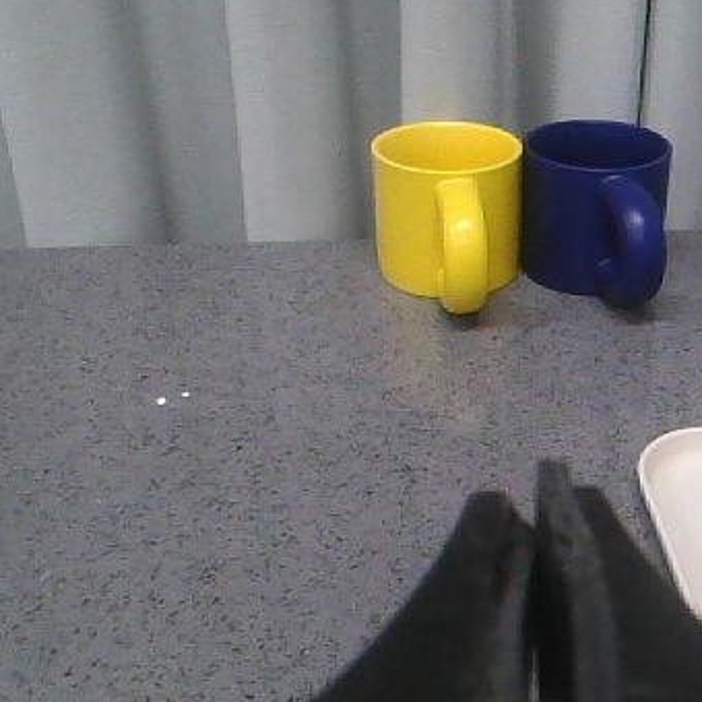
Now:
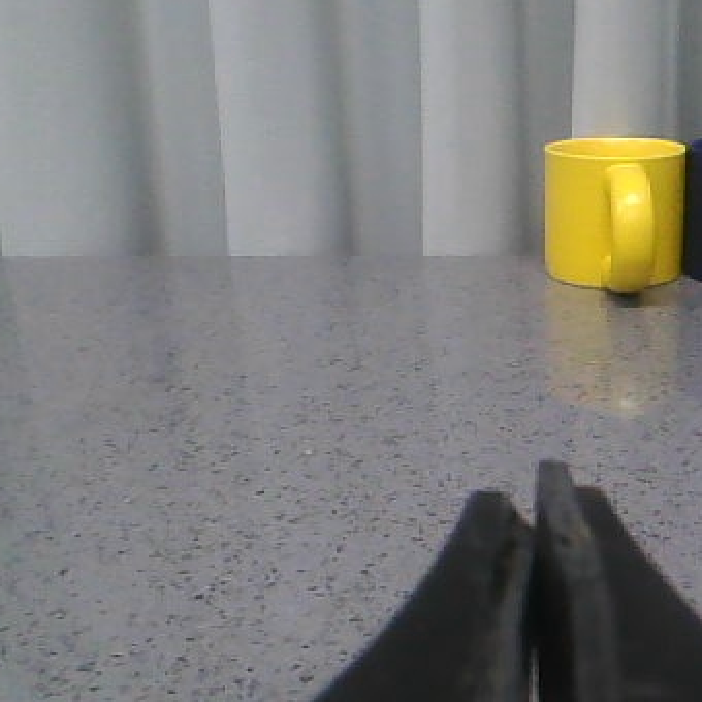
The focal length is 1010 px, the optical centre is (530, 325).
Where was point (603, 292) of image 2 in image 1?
[438, 307]
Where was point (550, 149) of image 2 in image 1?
[377, 149]
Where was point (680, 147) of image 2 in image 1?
[515, 146]
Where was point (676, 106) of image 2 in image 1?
[511, 91]
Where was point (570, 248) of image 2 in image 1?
[403, 255]
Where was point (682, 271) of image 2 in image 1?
[519, 271]
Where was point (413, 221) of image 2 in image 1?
[236, 202]
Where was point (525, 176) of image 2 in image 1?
[354, 156]
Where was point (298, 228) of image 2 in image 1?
[106, 216]
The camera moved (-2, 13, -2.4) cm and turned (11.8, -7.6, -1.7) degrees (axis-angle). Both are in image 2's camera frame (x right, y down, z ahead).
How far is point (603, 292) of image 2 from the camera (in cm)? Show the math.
Match in image 1: (438, 307)
Lens distortion: small
With the camera's turn undone = (438, 307) rotated by (-11.8, 7.6, 1.7) degrees = (570, 517)
Disparity in y = 517 − 292 = 225 px
Pixels from centre = 517 − 325 = 192 px
Depth = (focal length × move down − pixels from centre × move ahead) ÷ disparity = (1010 × 13 − 192 × (-2.4)) ÷ 225 = (13130 − (-460.8)) ÷ 225 = 13590.8 ÷ 225 = 60.4 cm
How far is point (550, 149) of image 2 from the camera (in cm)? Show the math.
Match in image 1: (377, 149)
Lens distortion: small
With the camera's turn undone = (377, 149) rotated by (-11.8, 7.6, 1.7) degrees = (516, 357)
Disparity in y = 357 − 149 = 208 px
Pixels from centre = 357 − 325 = 32 px
Depth = (focal length × move down − pixels from centre × move ahead) ÷ disparity = (1010 × 13 − 32 × (-2.4)) ÷ 208 = (13130 − (-76.8)) ÷ 208 = 13206.8 ÷ 208 = 63.5 cm
